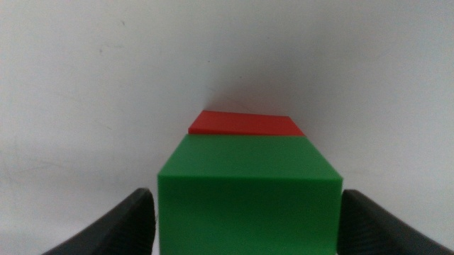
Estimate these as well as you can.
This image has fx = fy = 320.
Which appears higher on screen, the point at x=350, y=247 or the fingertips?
the fingertips
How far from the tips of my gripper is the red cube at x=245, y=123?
~5.6 centimetres
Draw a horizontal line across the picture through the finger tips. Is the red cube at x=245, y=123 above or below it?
above
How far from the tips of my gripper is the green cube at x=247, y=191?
~2.1 centimetres
